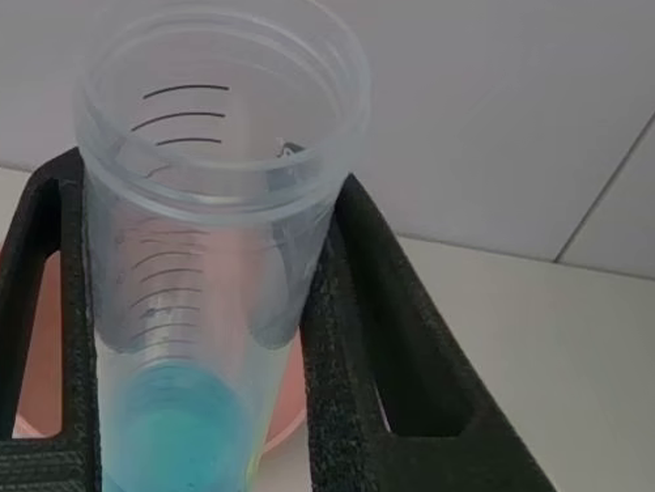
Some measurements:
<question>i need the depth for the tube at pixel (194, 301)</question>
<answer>11.0 cm</answer>
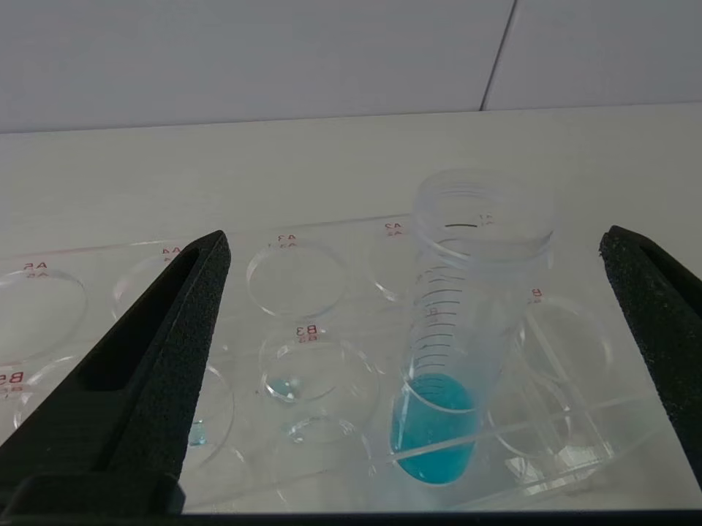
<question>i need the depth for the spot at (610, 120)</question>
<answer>36.7 cm</answer>
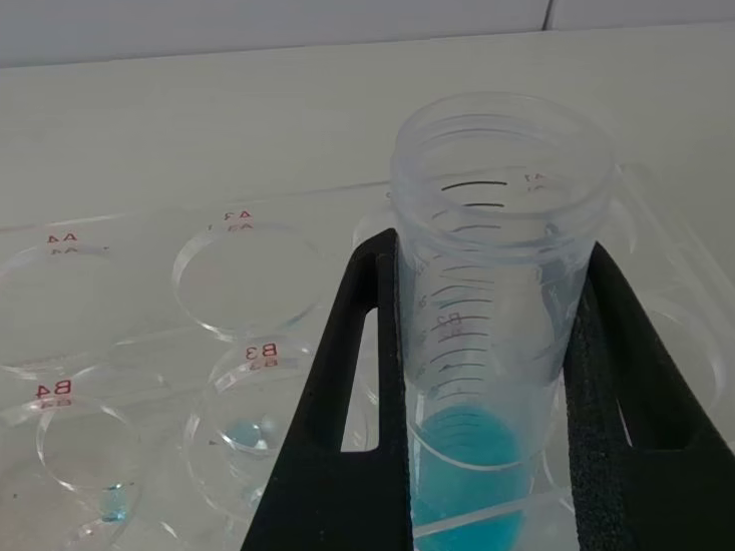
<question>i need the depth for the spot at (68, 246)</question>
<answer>23.1 cm</answer>
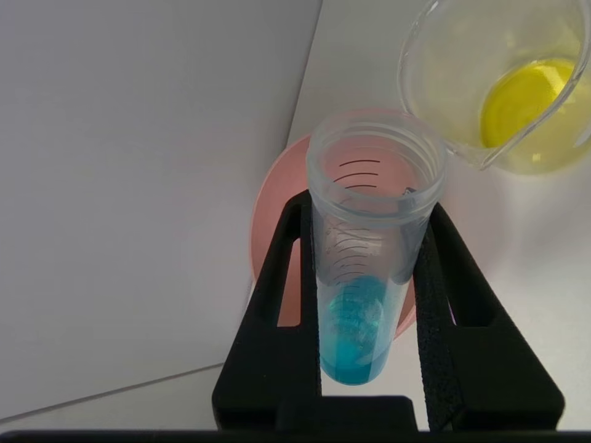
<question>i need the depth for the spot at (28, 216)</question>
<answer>26.2 cm</answer>
